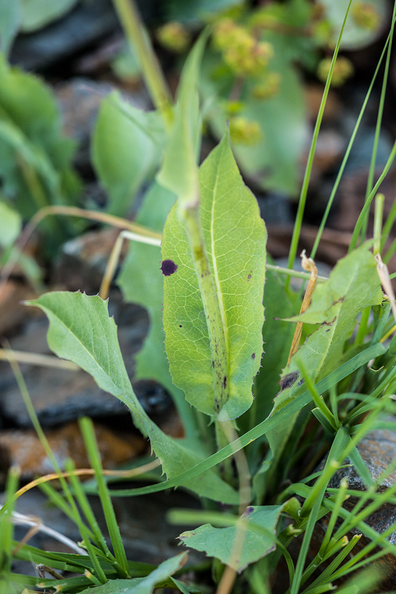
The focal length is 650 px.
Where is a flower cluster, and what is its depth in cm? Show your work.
Position in the image: (241, 48)
Opposite edges: (216, 26), (264, 69)
Size in the image = √((264 − 216)² + (69 − 26)²) = 64 px
Physical size ≈ 3.1 cm
Depth = focal length × physical size / size in the image = 650 × 3.1 / 64 = 31.5 cm
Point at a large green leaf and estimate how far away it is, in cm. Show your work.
Position in the image: (230, 283)
Opposite edges: (212, 413), (226, 137)
Size in the image = √((226 − 212)² + (413 − 137)²) = 276 px
Physical size ≈ 7.4 cm
Depth = focal length × physical size / size in the image = 650 × 7.4 / 276 = 17.4 cm
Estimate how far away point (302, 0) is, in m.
0.348
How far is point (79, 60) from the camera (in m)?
0.369
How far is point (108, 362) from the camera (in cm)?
17.4
